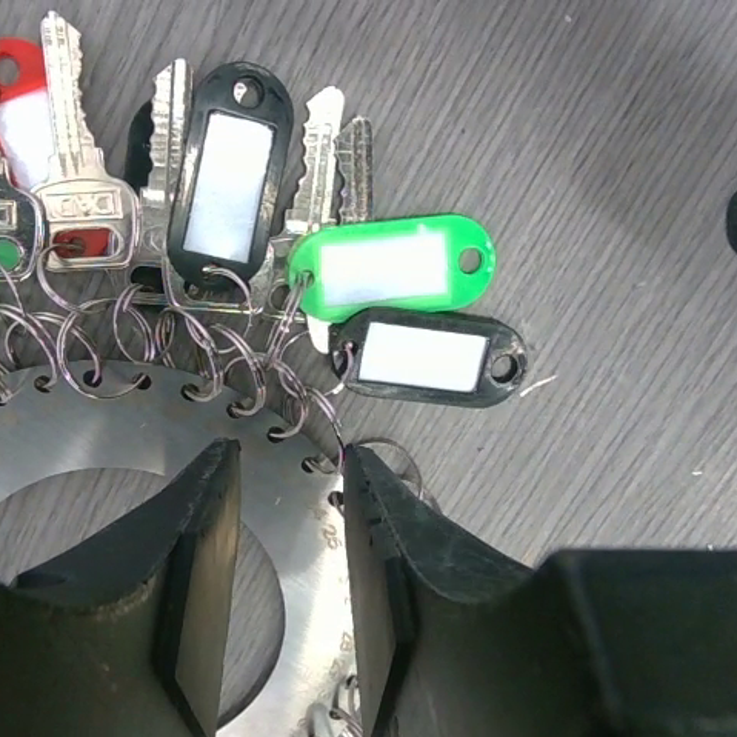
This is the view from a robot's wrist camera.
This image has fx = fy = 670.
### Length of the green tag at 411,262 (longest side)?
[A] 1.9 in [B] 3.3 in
[A] 1.9 in

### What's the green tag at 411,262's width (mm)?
19 mm

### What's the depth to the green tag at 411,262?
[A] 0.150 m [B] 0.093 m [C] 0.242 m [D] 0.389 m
[A] 0.150 m

